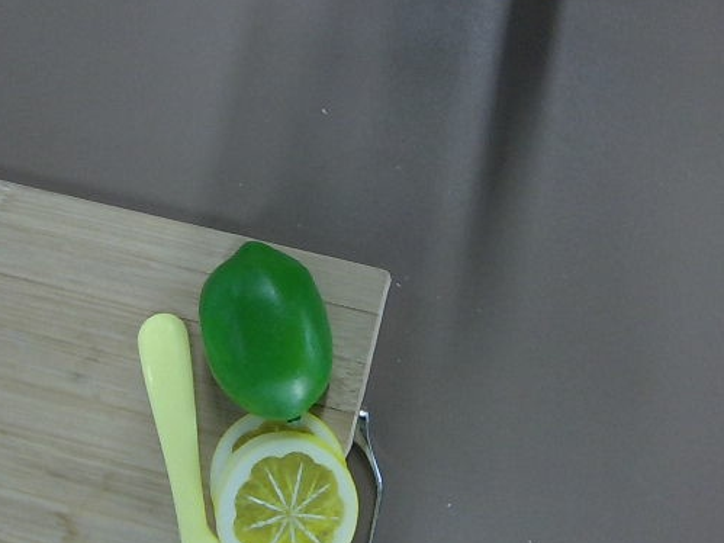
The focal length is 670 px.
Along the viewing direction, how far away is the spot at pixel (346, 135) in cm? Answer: around 32.4 cm
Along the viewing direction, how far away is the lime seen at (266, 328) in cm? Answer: around 25.7 cm
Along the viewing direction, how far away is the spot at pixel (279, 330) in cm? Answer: around 25.7 cm
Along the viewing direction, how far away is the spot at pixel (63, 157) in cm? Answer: around 33.0 cm
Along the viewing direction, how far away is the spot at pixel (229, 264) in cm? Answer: around 26.8 cm
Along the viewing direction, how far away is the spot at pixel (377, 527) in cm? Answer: around 30.2 cm
